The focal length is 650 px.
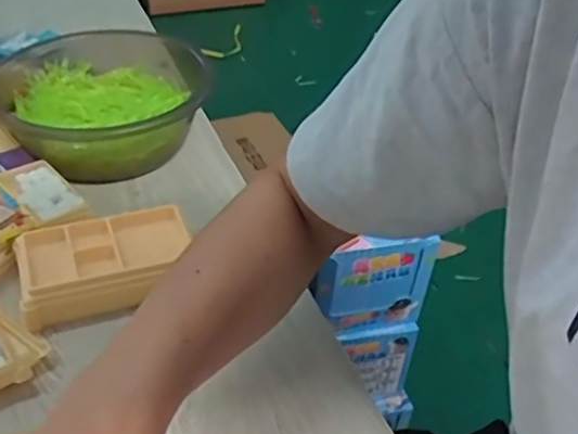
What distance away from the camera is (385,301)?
0.794m

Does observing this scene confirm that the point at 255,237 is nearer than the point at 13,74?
Yes

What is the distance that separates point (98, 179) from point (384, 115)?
0.368 m

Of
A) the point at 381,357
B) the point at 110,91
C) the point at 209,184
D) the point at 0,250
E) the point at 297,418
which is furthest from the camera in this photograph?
the point at 381,357

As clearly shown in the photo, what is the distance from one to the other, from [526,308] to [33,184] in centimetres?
42.6

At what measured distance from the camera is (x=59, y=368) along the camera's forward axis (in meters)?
0.434

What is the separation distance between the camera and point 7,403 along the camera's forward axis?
40.7cm

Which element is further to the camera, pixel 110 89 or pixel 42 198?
pixel 110 89

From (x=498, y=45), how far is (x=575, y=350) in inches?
4.74

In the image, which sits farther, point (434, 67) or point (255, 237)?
point (255, 237)

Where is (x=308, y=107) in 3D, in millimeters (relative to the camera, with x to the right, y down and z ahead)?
(71, -432, 2614)

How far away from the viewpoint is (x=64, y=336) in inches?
17.95

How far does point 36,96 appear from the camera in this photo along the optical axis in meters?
0.665

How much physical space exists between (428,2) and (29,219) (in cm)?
36.4

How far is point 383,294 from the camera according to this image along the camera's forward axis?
0.786m

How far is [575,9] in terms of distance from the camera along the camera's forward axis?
9.59 inches

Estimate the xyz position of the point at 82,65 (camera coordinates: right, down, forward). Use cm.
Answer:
(-23.1, -16.9, 70.8)

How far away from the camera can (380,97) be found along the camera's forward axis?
330mm

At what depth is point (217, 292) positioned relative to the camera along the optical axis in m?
0.344

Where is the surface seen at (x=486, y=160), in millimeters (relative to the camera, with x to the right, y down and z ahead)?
(89, -26, 310)

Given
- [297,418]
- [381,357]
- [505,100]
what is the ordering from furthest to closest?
[381,357]
[297,418]
[505,100]

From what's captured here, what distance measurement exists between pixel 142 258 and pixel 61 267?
68 millimetres

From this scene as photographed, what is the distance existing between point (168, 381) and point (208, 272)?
7.5cm
